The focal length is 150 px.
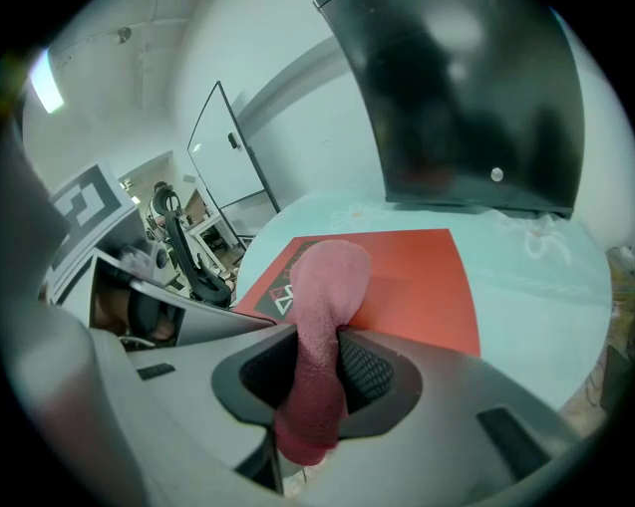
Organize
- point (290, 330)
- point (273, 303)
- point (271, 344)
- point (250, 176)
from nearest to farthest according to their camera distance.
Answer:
point (271, 344), point (290, 330), point (273, 303), point (250, 176)

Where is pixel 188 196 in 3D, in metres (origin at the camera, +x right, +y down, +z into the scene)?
(-2.684, -1.179, 2.452)

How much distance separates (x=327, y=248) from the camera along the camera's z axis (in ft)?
0.38

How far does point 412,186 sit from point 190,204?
3.92 meters

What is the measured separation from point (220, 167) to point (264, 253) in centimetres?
126.9

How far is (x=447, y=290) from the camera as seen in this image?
10.3 cm

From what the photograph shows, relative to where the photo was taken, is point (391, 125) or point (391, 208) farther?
point (391, 208)

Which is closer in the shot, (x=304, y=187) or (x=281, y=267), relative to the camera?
(x=281, y=267)

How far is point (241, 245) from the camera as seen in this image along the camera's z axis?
2054 millimetres

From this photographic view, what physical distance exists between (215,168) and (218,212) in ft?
3.07

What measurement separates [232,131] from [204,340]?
1216 mm

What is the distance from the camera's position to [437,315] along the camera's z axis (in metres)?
0.09

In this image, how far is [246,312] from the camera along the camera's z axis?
0.541ft

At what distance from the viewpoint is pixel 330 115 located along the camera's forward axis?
0.68m

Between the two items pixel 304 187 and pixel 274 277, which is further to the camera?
pixel 304 187

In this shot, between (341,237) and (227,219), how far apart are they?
2.05 metres

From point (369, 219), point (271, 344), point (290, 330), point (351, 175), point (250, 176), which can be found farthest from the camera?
point (250, 176)

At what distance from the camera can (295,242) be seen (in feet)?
0.85

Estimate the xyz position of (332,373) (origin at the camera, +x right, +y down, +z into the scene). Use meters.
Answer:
(0.009, 0.076, 0.080)

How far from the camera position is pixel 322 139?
80.8cm

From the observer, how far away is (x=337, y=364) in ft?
0.28

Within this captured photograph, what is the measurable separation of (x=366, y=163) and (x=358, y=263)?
0.87 meters

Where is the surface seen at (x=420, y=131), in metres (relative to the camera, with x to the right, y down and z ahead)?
(0.162, -0.191, 0.169)
